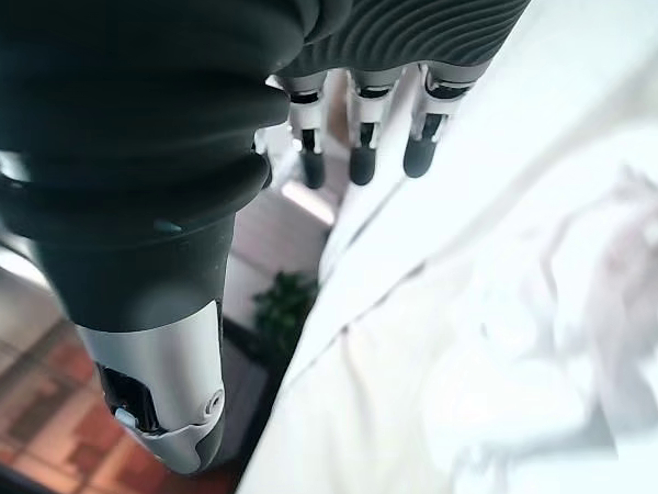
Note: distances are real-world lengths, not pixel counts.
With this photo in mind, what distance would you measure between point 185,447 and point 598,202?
329 mm

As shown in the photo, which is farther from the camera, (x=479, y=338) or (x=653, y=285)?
(x=479, y=338)

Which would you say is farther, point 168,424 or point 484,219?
point 484,219

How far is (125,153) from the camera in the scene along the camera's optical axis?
0.049m

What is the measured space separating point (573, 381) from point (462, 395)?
0.094 metres

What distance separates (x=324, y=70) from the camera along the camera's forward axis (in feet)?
0.345

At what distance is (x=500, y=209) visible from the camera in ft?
1.312

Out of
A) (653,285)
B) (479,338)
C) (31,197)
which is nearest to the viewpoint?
(31,197)

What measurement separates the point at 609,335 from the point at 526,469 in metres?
0.099

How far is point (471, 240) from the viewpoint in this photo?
0.419 meters

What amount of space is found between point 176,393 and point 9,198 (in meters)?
0.047

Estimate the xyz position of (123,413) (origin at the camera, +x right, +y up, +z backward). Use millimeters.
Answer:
(-45, -37, -73)

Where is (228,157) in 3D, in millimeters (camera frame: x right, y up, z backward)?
(-18, 16, -62)

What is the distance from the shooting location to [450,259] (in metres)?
0.436

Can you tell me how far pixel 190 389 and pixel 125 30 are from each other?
6.6 centimetres

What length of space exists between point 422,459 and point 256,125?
32.7 centimetres

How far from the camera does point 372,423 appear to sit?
386 millimetres

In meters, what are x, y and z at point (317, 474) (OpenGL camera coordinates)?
(-0.015, -0.294, -0.431)

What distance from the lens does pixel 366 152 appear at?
6.42 inches

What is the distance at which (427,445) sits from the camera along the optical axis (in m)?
0.301

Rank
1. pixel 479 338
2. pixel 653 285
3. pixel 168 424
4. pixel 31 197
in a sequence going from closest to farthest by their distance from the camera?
1. pixel 31 197
2. pixel 168 424
3. pixel 653 285
4. pixel 479 338

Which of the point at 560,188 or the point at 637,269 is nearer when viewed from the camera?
the point at 637,269

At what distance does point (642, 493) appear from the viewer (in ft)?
0.551
